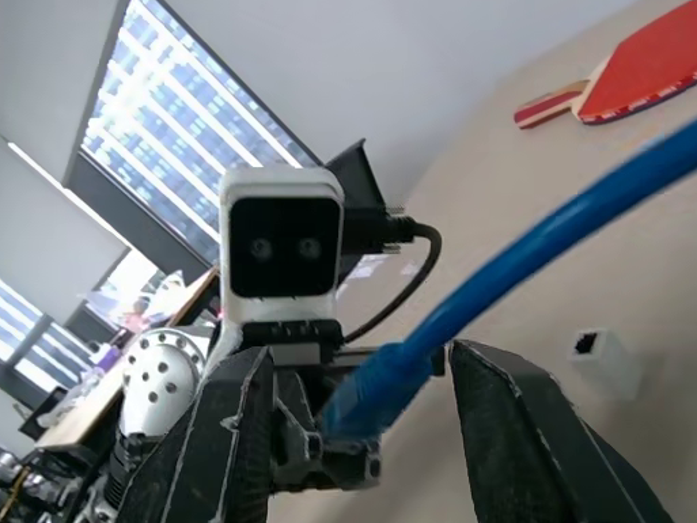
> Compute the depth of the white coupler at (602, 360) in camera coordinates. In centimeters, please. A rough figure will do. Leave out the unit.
25
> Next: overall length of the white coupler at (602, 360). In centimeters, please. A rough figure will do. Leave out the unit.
4
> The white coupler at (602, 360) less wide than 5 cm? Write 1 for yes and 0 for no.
1
